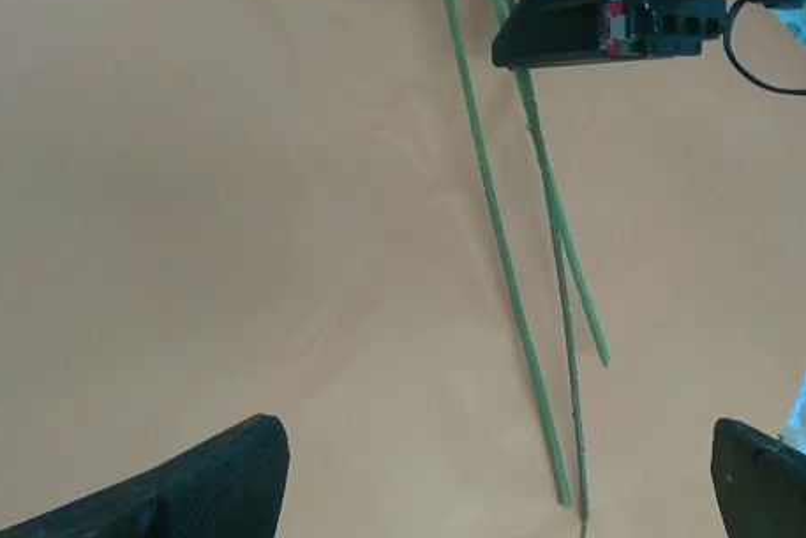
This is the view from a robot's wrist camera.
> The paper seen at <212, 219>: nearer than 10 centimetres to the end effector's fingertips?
Nope.
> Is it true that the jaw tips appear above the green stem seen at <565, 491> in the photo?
Yep.
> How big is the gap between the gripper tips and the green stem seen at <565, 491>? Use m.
0.227
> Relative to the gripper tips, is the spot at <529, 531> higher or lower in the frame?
Lower.
